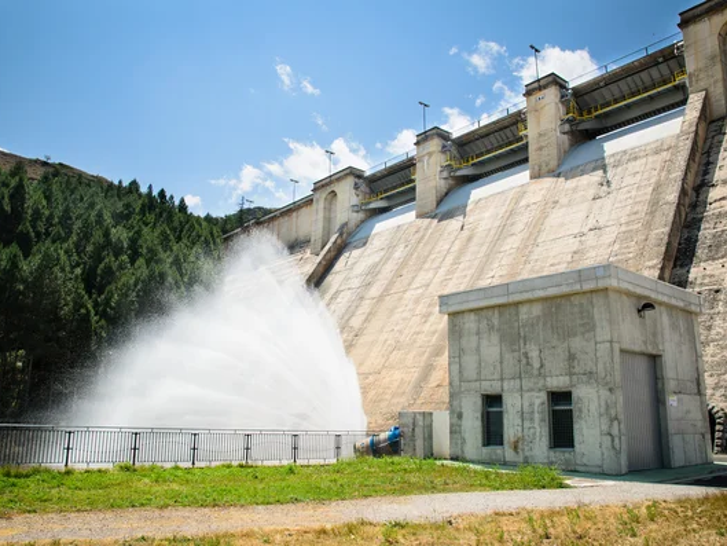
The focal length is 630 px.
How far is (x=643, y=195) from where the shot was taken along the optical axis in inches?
1100

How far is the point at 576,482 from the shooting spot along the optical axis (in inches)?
522

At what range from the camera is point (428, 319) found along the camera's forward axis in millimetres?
32219

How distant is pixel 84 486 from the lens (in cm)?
1265

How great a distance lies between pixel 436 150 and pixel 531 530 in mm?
39217

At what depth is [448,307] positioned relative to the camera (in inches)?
762

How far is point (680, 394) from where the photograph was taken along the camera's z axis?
1714 centimetres

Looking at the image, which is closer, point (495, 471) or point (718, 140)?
point (495, 471)

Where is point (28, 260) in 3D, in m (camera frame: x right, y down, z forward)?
(-21.49, -0.79, 39.62)

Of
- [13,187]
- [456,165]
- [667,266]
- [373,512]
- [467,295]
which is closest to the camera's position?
[373,512]

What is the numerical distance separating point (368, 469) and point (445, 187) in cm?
3135

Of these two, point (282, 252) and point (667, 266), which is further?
point (282, 252)

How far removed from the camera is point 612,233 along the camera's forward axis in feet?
89.9

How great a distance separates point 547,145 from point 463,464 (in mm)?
24308

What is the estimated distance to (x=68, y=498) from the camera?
11019 mm

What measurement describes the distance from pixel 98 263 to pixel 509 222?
30.8 meters

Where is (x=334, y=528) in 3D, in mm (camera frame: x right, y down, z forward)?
(-366, 3234, 7919)

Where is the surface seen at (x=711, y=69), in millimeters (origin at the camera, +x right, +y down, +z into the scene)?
(16009, -9371, 29274)

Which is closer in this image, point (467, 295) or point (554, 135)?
point (467, 295)

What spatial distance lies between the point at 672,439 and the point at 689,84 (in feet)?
67.5

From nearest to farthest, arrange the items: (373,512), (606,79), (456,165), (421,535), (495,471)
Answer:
(421,535)
(373,512)
(495,471)
(606,79)
(456,165)

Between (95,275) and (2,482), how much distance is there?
35.4m

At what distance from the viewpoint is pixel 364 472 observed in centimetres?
1532
